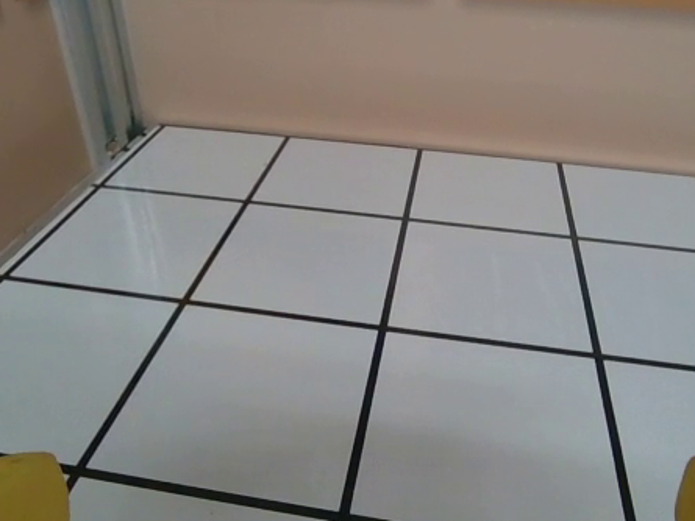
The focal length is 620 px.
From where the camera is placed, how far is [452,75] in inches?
18.08

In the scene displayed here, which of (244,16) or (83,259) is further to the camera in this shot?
(244,16)

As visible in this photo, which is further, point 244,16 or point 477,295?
point 244,16

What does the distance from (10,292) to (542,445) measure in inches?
10.38

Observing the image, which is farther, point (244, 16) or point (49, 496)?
point (244, 16)

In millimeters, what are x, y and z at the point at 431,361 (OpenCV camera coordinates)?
(38, 45, 276)

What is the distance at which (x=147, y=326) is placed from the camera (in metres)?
0.29

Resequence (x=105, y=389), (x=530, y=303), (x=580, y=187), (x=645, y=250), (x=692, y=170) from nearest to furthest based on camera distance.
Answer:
(x=105, y=389) → (x=530, y=303) → (x=645, y=250) → (x=580, y=187) → (x=692, y=170)

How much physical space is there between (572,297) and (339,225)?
0.451 feet

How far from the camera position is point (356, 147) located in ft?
1.49

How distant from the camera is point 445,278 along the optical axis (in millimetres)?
327

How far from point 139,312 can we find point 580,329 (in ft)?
0.70

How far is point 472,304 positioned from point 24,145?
318mm

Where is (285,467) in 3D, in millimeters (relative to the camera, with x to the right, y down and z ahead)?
(-23, 77, 230)

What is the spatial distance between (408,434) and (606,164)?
0.32 metres

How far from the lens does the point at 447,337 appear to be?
0.29 metres

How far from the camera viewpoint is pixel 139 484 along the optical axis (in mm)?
224

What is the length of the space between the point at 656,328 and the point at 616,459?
89mm

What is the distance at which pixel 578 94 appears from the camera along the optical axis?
0.45 meters

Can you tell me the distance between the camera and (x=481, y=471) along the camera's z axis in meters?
0.23

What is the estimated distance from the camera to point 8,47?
0.41 metres

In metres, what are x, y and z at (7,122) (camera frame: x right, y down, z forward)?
(-0.222, -0.090, 0.406)

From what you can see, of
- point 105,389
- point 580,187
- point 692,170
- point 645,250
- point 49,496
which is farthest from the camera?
point 692,170
